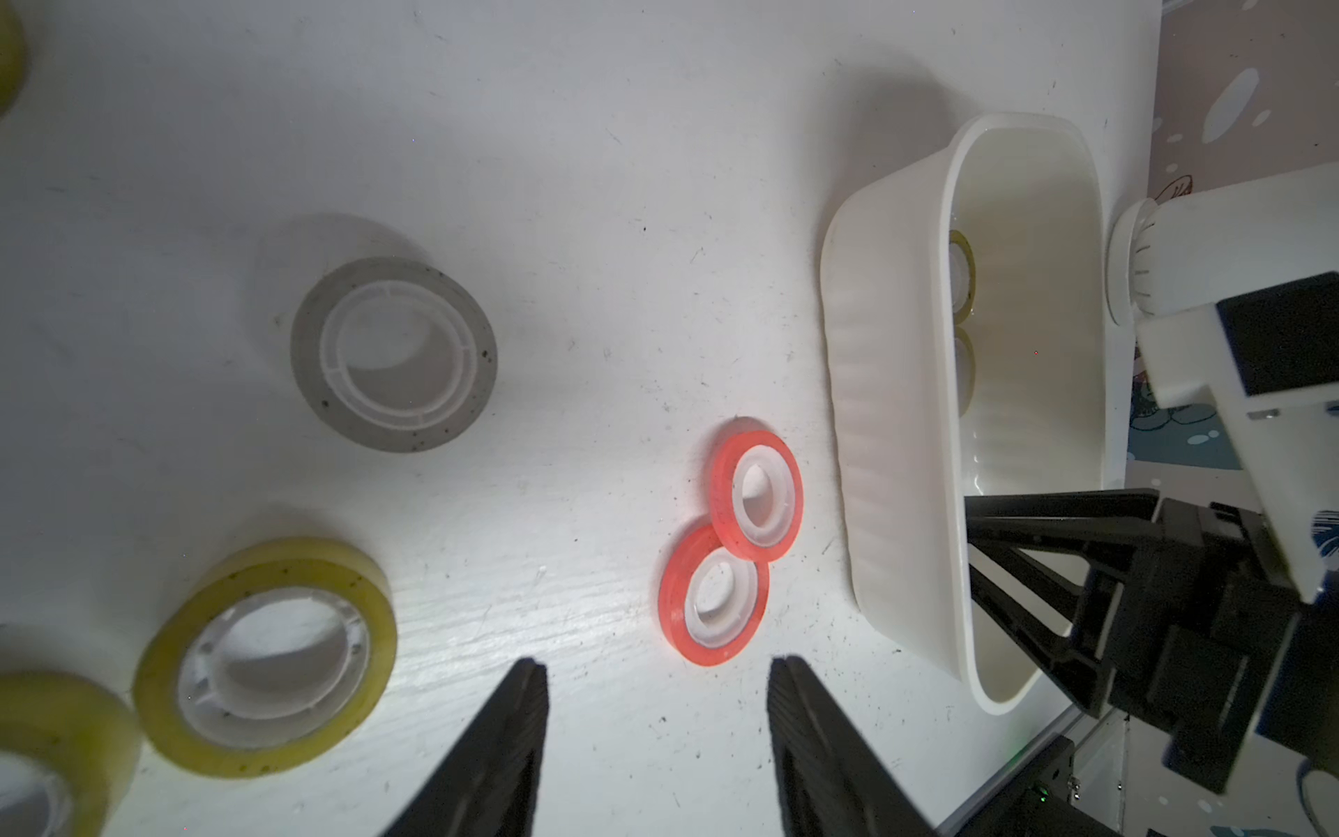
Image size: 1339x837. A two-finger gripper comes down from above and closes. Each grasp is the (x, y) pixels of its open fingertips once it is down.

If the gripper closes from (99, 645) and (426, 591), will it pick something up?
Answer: Yes

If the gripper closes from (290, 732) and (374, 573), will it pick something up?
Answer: No

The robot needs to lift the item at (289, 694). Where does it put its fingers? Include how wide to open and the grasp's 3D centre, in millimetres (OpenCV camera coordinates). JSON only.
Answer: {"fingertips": [[86, 639], [432, 642]], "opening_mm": 71, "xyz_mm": [-97, 56, 120]}

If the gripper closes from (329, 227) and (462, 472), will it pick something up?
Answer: Yes

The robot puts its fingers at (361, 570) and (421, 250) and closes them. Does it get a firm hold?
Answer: No

